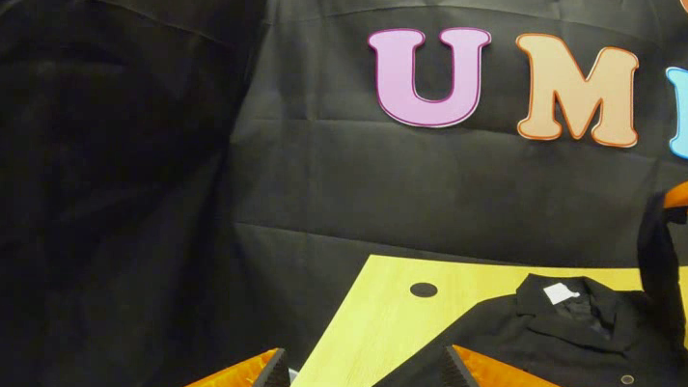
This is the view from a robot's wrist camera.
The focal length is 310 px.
What's the camera depth reading for the yellow wooden counter at [378, 320]? Answer in a sentence. Answer: In camera coordinates, the yellow wooden counter at [378, 320] has a depth of 0.396 m.
What's the camera depth reading for the garment at [581, 349]? Answer in a sentence. Answer: In camera coordinates, the garment at [581, 349] has a depth of 0.265 m.
What's the camera depth reading for pixel [291, 251]? Answer in a sentence. Answer: In camera coordinates, pixel [291, 251] has a depth of 0.849 m.
What's the camera depth reading for pixel [455, 220]? Answer in a sentence. Answer: In camera coordinates, pixel [455, 220] has a depth of 0.677 m.
What's the camera depth reading for pixel [507, 2]? Answer in a sentence. Answer: In camera coordinates, pixel [507, 2] has a depth of 0.536 m.
